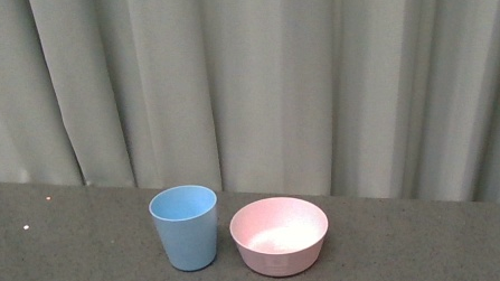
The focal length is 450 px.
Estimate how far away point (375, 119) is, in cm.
64.1
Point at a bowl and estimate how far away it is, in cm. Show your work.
Position in the image: (277, 232)
Opposite edges: (233, 236), (323, 236)
Span in the image = 323 − 233 = 90 px
Physical span ≈ 11.4 cm
Depth = focal length × physical span ÷ span in the image = 450 × 11.4 ÷ 90 = 57.0 cm
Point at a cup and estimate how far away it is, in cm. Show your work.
Position in the image: (196, 252)
Opposite edges: (182, 186), (182, 270)
Span in the image = 270 − 186 = 84 px
Physical span ≈ 10.5 cm
Depth = focal length × physical span ÷ span in the image = 450 × 10.5 ÷ 84 = 56.2 cm
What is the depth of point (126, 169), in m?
0.722
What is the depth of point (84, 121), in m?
0.653
